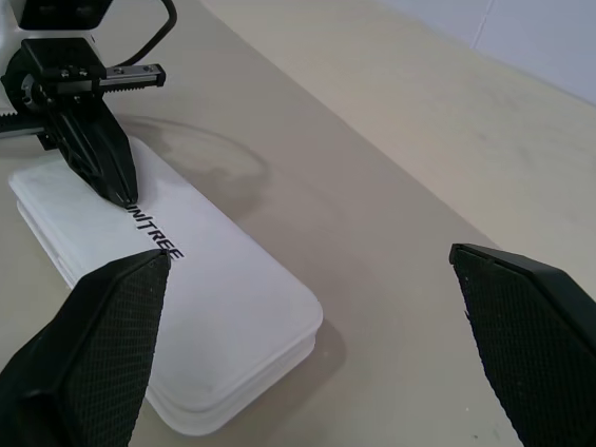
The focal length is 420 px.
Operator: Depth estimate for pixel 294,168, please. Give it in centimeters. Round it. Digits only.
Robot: 35
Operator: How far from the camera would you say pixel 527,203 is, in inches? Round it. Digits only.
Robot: 15
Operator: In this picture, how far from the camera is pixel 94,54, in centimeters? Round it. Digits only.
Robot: 25
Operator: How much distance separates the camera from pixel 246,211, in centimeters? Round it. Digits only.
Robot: 30
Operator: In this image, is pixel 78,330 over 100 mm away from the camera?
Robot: No
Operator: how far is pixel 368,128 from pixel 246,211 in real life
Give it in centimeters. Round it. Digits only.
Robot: 20
